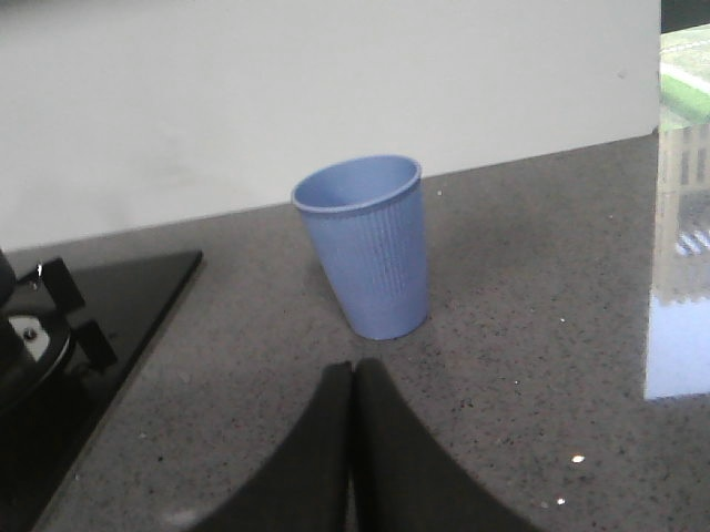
The camera is separated from the light blue ribbed cup located at column 373, row 243 by 12.1 inches.
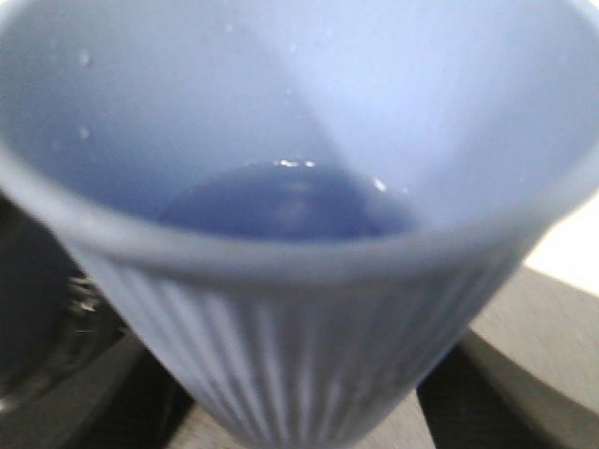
The camera is separated from the ribbed cup located at column 291, row 282 by 2.0 inches.
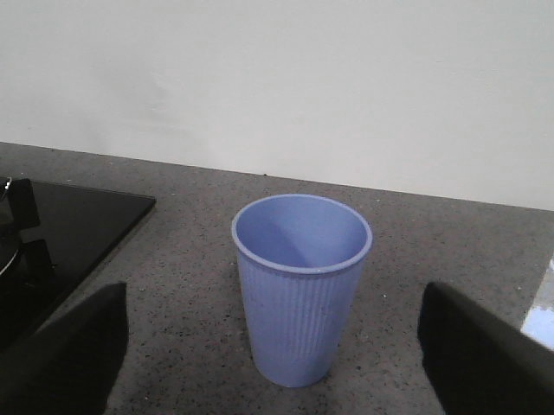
The camera is separated from the light blue ribbed cup located at column 299, row 286 by 8.7 inches.
